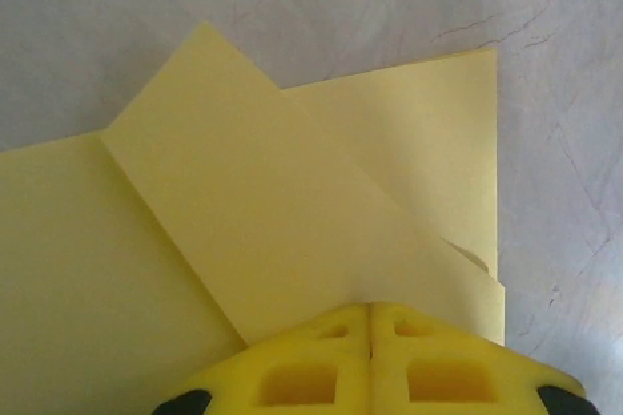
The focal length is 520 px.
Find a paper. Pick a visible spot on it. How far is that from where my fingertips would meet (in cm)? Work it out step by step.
Where the fingertips would meet: pixel (369, 332), depth ≈ 9.3 cm
Paper: pixel (280, 222), depth ≈ 7.8 cm
Forward = object depth - fingertip depth = 7.8 - 9.3 = -1.5 cm
Right of the fingertips ≈ -1.3 cm
Down from the fingertips ≈ -2.2 cm
Distance = sqrt(forward^2 + right^2 + down^2) = sqrt((-1.5)^2 + (-1.3)^2 + (-2.2)^2) = 3.0 cm
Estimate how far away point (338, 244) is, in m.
0.086
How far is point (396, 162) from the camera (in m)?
0.094
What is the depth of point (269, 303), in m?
0.078
